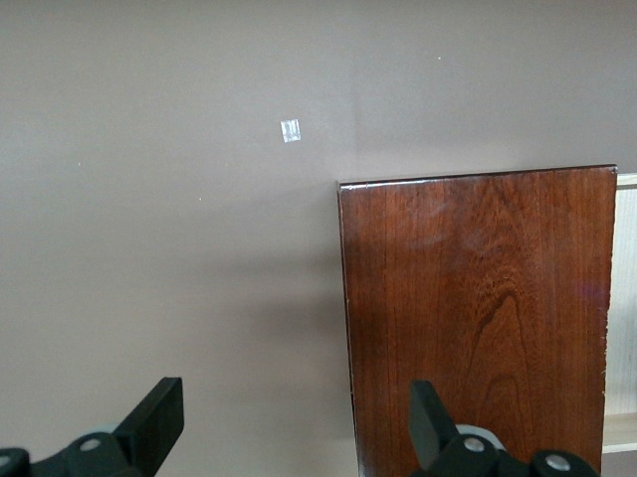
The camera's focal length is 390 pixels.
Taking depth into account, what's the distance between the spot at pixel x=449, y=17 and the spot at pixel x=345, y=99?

About 17.6 centimetres

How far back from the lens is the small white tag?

About 54.8 centimetres

